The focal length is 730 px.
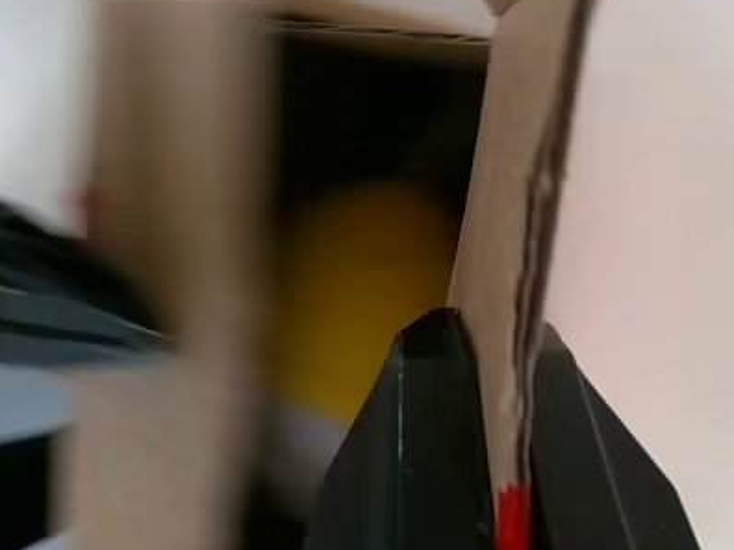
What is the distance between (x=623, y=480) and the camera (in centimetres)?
6.4

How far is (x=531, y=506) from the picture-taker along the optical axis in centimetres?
6.2

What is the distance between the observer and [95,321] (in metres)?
0.129

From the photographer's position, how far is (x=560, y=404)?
0.229ft

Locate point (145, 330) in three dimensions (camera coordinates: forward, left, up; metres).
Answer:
(0.130, 0.038, -0.009)

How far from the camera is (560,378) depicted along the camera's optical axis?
0.072 metres

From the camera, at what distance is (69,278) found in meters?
0.131

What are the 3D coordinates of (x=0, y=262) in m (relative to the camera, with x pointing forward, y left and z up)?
(0.134, 0.064, 0.002)

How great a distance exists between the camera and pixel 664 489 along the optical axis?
64mm

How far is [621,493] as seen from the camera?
0.207ft

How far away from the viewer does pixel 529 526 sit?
0.062 meters

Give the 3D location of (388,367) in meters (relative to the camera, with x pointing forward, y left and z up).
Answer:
(0.075, -0.002, -0.009)
